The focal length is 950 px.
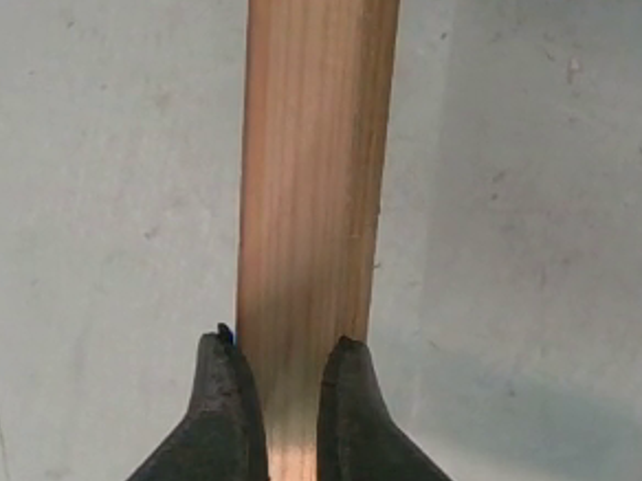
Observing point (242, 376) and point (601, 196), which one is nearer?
point (242, 376)

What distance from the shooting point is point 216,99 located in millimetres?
232

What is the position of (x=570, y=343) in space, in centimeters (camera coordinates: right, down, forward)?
(6.0, 2.5, 23.1)

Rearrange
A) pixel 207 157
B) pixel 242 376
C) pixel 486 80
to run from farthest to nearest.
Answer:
1. pixel 207 157
2. pixel 486 80
3. pixel 242 376

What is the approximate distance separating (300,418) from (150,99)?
14.5 cm

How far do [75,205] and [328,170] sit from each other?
0.489 feet

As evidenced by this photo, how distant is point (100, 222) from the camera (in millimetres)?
253

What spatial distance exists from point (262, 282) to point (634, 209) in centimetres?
12.1

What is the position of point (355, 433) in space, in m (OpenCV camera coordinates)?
(0.004, 0.021, 0.103)

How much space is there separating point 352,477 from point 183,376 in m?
0.177

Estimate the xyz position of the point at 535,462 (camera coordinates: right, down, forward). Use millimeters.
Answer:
(55, 57, 244)

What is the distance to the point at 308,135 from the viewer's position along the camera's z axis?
117mm

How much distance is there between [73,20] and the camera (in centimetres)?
23.5

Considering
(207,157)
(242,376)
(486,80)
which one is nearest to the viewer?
(242,376)

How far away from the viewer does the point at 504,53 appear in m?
0.212

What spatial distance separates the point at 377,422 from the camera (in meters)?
0.107

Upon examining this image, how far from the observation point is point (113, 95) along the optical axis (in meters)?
0.239

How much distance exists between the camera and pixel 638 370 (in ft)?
0.750

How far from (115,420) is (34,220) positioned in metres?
0.063

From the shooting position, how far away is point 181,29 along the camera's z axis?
22.9 cm

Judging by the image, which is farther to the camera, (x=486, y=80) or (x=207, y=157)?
(x=207, y=157)

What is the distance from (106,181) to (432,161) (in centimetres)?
8.5
